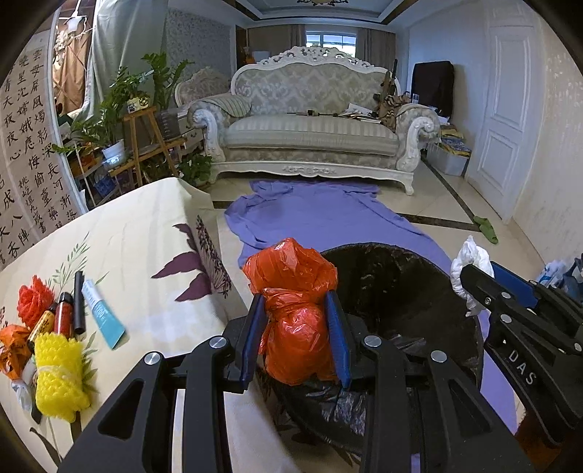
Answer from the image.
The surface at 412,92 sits 2.79 m from the camera.
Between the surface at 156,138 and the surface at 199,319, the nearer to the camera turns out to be the surface at 199,319.
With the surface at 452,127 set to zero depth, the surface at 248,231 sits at -0.73 m.
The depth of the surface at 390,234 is 1.19 m.
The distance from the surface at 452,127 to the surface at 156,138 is 2.99 m.
